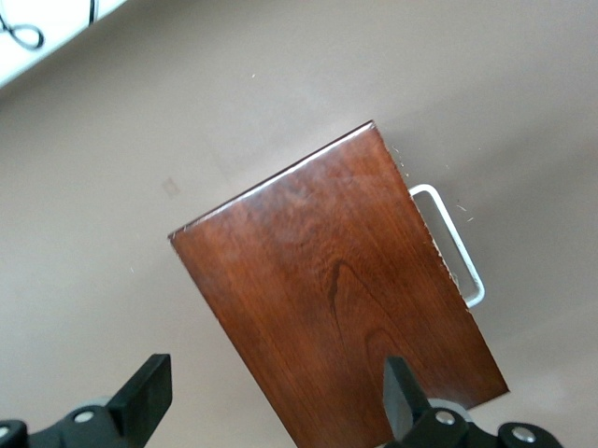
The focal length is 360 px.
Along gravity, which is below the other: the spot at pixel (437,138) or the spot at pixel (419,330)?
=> spot at pixel (437,138)
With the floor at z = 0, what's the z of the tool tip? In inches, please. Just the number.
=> 17
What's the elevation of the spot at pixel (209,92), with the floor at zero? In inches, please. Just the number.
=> 0
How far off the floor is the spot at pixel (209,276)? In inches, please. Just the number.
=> 8
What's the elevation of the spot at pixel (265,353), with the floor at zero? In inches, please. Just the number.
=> 8
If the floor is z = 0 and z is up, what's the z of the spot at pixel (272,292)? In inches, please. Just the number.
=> 8
